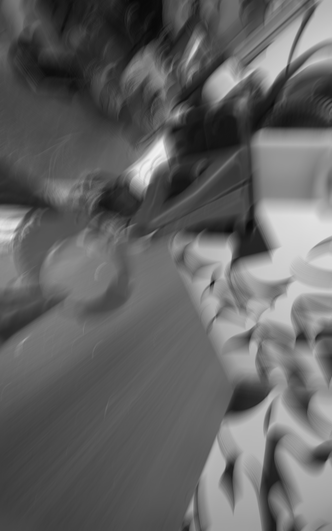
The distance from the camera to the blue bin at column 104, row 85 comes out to 66.0 centimetres.
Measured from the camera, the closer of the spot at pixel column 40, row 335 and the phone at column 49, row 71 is the spot at pixel column 40, row 335.
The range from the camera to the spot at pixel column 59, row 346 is 36.3 centimetres.
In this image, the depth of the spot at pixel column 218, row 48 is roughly 61.6 centimetres.
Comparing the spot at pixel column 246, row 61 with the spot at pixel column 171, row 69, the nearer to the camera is the spot at pixel column 246, row 61.
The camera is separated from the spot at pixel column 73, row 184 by 49.2 centimetres.
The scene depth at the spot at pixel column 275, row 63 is 48.9 centimetres.
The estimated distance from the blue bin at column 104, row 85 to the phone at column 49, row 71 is 19.2 centimetres.
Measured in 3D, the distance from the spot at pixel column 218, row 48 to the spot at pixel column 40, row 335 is 95.7 centimetres.
